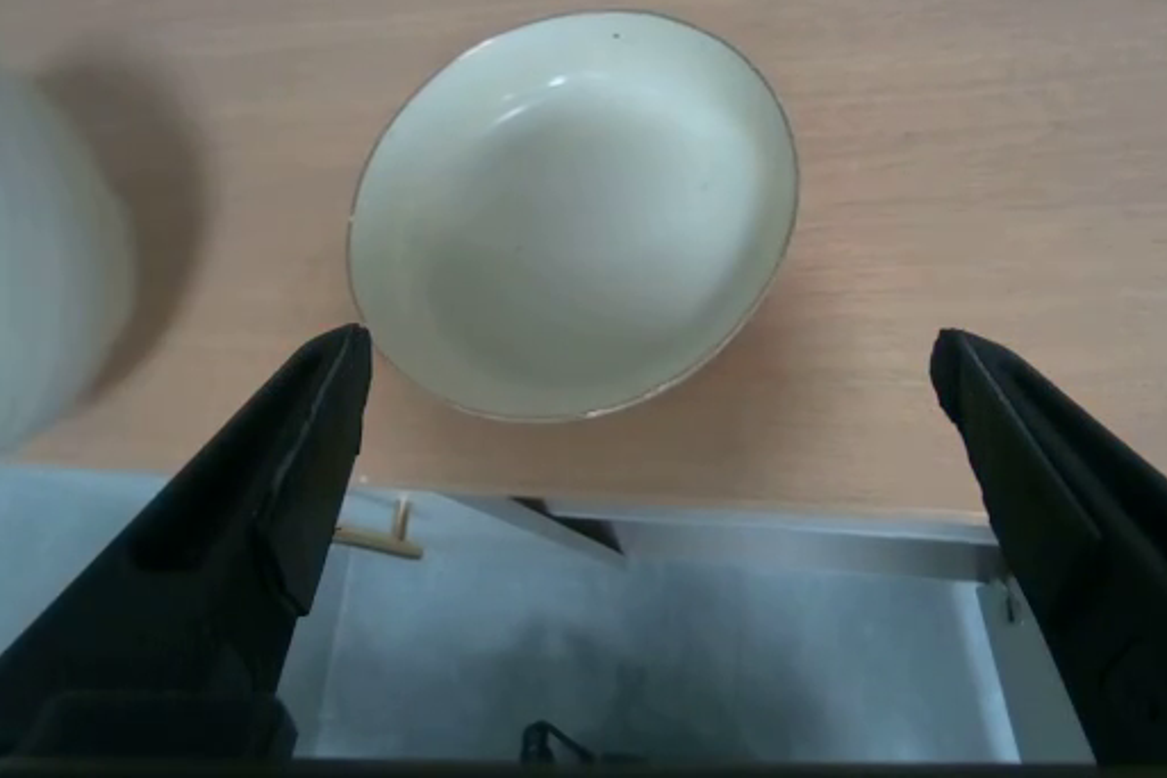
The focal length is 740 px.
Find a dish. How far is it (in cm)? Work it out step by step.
Position in the image: (574, 217)
Edge pixels: (351, 217), (795, 217)
Size in the image = 795 - 351 = 444 px
Actual size ≈ 14.2 cm
Depth = focal length * actual size / size in the image = 740 * 14.2 / 444 = 23.7 cm
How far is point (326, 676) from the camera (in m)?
1.027
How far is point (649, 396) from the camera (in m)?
0.207
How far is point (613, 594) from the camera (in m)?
0.991
